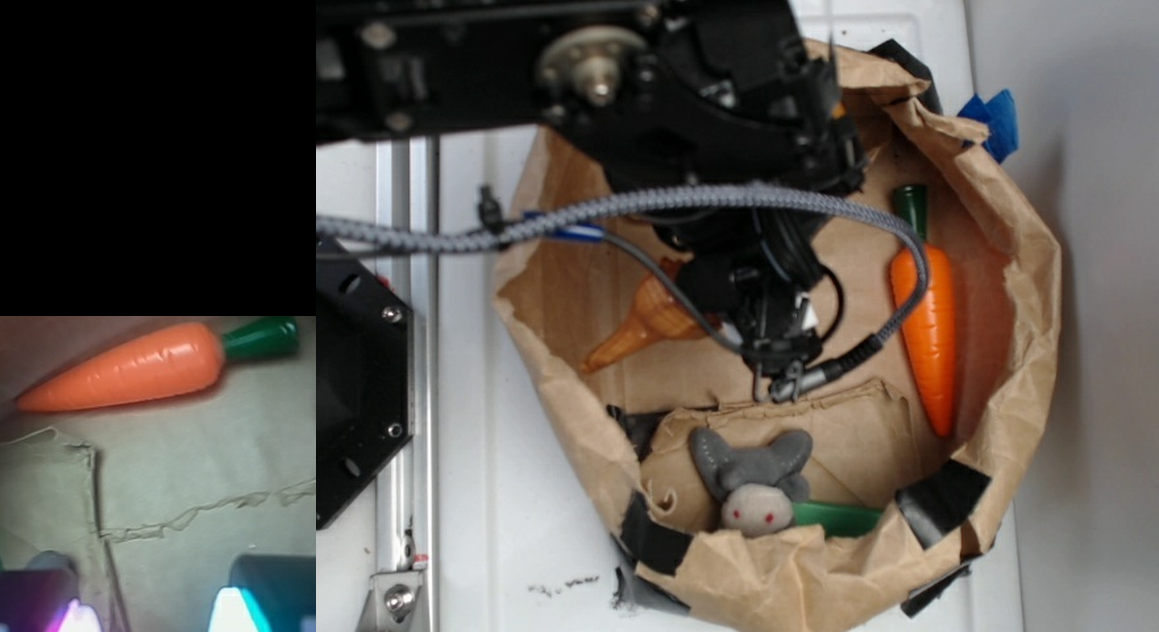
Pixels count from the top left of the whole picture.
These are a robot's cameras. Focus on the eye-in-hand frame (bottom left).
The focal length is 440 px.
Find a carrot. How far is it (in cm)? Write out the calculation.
Position in the image: (158, 365)
Edges: (32, 389), (298, 336)
Apparent size = √((298 − 32)² + (389 − 336)²) = 271 px
Real size ≈ 12.3 cm
Depth = focal length × real size / apparent size = 440 × 12.3 / 271 = 20.0 cm
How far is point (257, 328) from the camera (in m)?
0.189
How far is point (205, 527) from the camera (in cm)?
18.9
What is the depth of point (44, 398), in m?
0.208
